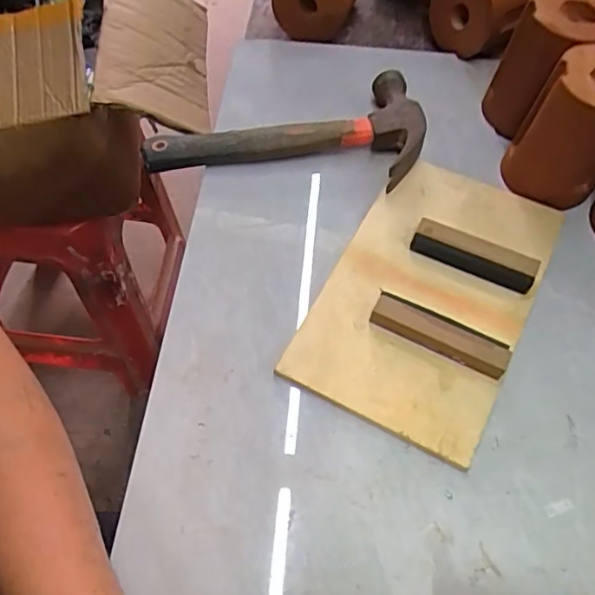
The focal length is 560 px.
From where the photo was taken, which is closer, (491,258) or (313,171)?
(491,258)

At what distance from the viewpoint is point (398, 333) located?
16.69 inches

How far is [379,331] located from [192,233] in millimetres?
177

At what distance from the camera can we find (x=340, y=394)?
0.398m

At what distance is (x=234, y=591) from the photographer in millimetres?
329

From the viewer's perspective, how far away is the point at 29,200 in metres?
0.716

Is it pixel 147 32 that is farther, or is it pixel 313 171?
pixel 147 32

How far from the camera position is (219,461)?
37.2 centimetres

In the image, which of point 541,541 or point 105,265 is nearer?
point 541,541

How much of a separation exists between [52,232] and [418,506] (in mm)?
637

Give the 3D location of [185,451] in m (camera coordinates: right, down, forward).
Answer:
(-0.077, 0.105, 0.370)

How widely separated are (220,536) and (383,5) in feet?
1.984

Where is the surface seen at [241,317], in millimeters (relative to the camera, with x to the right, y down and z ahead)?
(-44, 16, 431)

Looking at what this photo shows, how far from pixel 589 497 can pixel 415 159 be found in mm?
293

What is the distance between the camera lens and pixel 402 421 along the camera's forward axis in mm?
391

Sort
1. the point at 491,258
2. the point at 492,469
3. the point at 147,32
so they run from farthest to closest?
the point at 147,32
the point at 491,258
the point at 492,469

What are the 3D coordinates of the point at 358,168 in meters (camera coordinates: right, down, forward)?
(0.053, -0.115, 0.525)

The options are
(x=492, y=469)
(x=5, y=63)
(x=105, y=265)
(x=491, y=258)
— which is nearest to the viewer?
(x=492, y=469)

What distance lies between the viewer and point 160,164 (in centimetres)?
50.5

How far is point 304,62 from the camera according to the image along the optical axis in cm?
59.3

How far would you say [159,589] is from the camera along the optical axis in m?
0.323

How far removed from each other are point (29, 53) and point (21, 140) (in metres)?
0.108

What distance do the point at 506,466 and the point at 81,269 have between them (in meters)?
0.671
